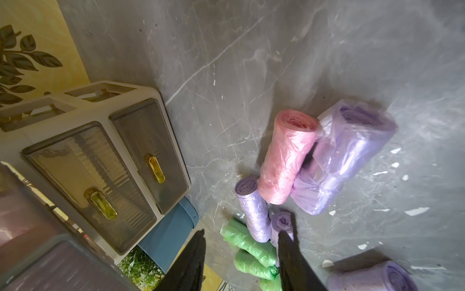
The width of the loose pink roll is 3.4 cm.
Along its longest axis, the loose pink roll measures 9.8 cm.
The range from the camera to the loose pink roll is 14.7 cm.
